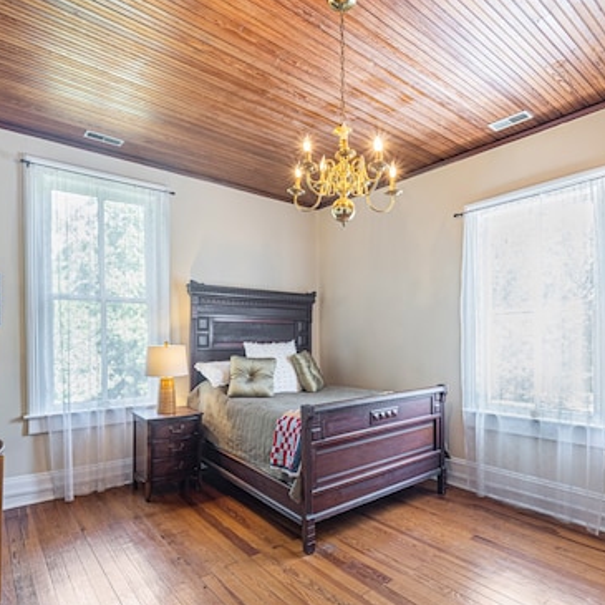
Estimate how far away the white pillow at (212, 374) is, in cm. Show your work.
Endpoints: (194, 366), (230, 366)
Real size ≈ 34.3 cm
Apparent size = 230 - 194 = 36 px
Focal length ≈ 440 px
Depth = focal length * real size / apparent size = 440 * 34.3 / 36 = 419.2 cm
